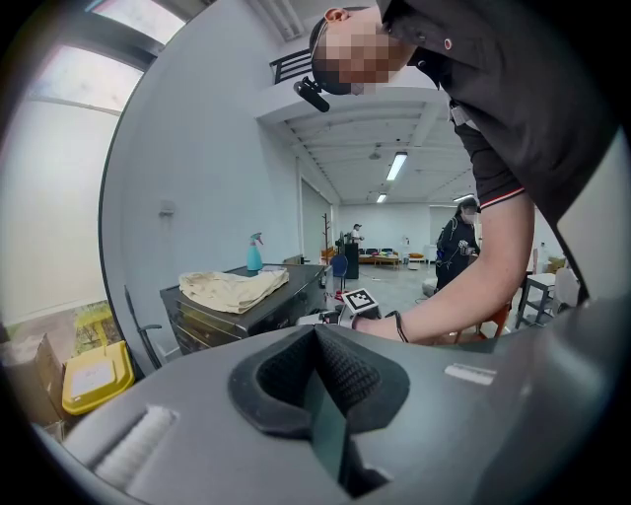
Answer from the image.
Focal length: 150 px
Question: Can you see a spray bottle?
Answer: Yep.

